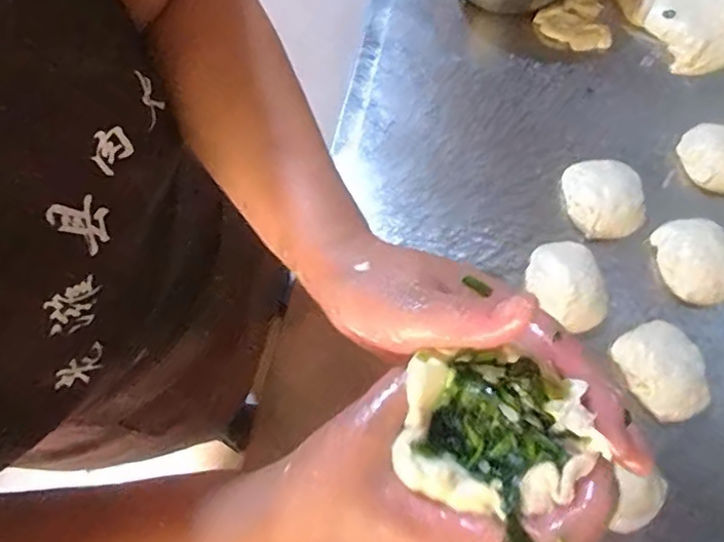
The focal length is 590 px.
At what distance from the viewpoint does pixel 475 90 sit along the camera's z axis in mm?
653

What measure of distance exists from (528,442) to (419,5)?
0.57 meters

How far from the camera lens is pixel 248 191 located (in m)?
0.31

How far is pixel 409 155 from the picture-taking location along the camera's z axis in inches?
24.17

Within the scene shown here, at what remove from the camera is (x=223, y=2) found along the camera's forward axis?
32.4 cm

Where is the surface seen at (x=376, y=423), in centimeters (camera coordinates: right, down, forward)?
(0.6, 6.4, 25.5)

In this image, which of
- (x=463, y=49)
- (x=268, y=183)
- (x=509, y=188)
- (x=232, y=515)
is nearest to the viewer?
(x=232, y=515)

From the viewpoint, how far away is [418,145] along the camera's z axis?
24.21 inches

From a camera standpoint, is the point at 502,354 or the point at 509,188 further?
the point at 509,188

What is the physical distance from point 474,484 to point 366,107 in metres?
0.46

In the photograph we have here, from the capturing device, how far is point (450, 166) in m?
0.61

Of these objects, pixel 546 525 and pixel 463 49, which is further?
pixel 463 49

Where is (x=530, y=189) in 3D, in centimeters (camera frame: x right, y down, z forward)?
(16.5, -8.1, 59.5)

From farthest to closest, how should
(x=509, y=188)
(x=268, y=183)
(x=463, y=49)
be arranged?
(x=463, y=49), (x=509, y=188), (x=268, y=183)

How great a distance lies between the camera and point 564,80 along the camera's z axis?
2.162 feet

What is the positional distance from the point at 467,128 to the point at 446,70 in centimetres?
7.9

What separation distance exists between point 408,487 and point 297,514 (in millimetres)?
52

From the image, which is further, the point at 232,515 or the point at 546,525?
the point at 232,515

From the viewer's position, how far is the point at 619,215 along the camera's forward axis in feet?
1.82

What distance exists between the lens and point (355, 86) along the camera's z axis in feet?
2.06

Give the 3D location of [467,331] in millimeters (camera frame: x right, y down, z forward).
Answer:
(39, 22, 228)

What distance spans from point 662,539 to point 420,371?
445 millimetres

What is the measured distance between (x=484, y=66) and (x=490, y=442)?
0.52 meters
